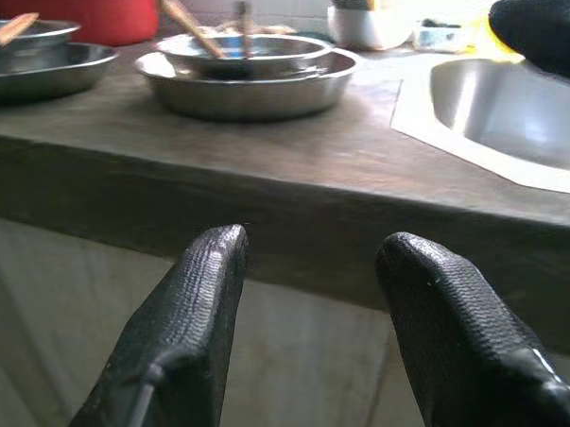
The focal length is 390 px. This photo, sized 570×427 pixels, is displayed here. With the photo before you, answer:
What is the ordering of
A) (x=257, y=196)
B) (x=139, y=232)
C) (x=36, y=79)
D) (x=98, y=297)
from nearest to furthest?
1. (x=257, y=196)
2. (x=139, y=232)
3. (x=36, y=79)
4. (x=98, y=297)

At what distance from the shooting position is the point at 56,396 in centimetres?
53.3

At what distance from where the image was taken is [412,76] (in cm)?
43.7

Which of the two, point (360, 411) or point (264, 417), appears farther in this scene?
point (264, 417)

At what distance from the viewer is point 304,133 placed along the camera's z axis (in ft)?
0.881

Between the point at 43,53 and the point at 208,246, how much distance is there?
1.103ft

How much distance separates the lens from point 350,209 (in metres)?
0.200

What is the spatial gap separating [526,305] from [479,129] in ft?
1.566

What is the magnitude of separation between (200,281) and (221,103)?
0.733 feet

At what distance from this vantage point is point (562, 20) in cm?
13.6

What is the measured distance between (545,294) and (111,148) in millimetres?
256

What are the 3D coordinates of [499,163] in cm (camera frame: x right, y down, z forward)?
(12.9, -3.0, 22.8)

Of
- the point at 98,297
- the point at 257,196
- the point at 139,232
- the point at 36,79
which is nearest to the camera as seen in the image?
the point at 257,196

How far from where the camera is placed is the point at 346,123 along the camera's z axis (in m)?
0.291

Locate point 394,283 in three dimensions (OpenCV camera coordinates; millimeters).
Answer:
(26, 17, 91)

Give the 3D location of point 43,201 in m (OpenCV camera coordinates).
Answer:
(-0.173, -0.009, 0.275)

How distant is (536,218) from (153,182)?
205 mm

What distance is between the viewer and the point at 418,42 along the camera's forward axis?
1.925 feet

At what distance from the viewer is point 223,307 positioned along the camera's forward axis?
0.229ft

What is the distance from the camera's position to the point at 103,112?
11.89 inches

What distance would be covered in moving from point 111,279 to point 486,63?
0.582 meters

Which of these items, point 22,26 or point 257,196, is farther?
point 22,26

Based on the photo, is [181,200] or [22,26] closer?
[181,200]
